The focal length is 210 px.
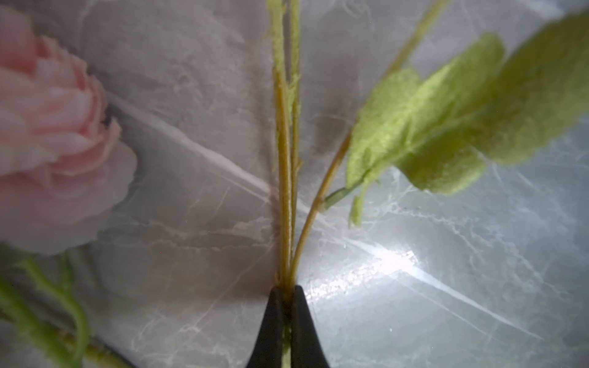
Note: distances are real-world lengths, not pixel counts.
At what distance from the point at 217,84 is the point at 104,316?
110mm

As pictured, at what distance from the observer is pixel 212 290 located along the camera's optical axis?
0.316ft

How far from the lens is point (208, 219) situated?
0.296ft

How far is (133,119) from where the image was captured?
81 mm

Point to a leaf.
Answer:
(430,127)

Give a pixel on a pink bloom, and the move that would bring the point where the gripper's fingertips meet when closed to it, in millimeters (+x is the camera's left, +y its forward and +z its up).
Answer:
[48,143], offset (56, -46, 59)

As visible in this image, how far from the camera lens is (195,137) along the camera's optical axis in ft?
0.276

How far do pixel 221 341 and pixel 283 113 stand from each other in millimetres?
106

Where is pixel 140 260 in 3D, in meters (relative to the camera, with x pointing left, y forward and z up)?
(0.065, 0.091, -0.033)

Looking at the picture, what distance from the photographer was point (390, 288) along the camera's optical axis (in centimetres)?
10.5

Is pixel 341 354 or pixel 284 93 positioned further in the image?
pixel 341 354

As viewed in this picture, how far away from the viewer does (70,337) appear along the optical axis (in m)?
0.092

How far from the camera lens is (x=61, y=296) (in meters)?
0.078

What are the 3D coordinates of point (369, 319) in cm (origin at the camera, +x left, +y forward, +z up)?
(-4.3, 10.7, -6.8)

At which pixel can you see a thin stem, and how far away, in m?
[284,191], 0.091 m

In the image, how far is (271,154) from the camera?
0.088m

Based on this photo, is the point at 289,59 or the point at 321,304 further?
the point at 321,304

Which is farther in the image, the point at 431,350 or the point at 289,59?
the point at 431,350

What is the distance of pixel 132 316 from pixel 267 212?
0.255 feet

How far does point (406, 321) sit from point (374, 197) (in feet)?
0.224
